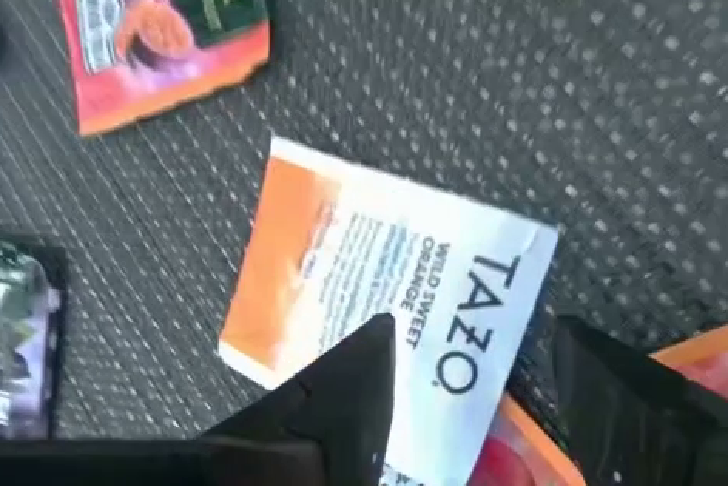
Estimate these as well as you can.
Is the orange-red foil tea sachet at (168, 39) to the gripper's left or to its right?

left

In the approach direction, what's the distance between the fingertips and the orange-red foil tea sachet at (168, 39) (metres)?

0.067

